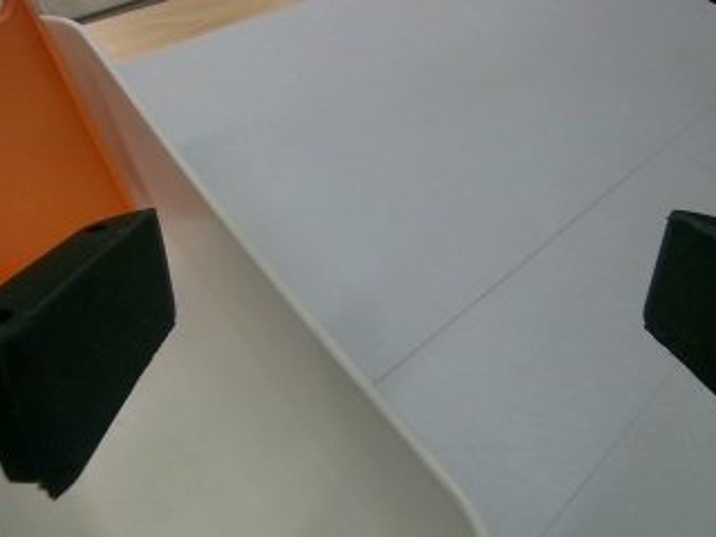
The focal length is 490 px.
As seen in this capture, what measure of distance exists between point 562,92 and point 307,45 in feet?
0.665

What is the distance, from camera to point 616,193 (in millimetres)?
310

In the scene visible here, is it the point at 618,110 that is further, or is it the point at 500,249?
the point at 618,110

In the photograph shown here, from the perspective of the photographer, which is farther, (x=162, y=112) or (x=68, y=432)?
(x=162, y=112)

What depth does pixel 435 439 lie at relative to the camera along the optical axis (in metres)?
0.213

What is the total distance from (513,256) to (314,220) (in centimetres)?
11.6

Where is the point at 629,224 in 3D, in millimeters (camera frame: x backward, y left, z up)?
(-295, -170, 27)

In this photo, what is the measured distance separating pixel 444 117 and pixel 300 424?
0.237 m

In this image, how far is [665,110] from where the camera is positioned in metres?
0.366

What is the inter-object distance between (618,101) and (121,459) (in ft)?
1.314

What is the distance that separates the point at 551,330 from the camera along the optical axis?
9.79 inches

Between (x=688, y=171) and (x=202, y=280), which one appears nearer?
(x=202, y=280)

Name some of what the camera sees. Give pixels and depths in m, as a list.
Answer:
- orange phone case (3, 155): 0.221 m

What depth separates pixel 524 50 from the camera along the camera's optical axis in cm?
40.3

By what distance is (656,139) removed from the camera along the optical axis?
34.5cm

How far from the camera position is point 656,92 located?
0.379 meters

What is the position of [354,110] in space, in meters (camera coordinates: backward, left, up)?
(-0.341, 0.002, 0.111)

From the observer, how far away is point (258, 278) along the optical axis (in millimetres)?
155
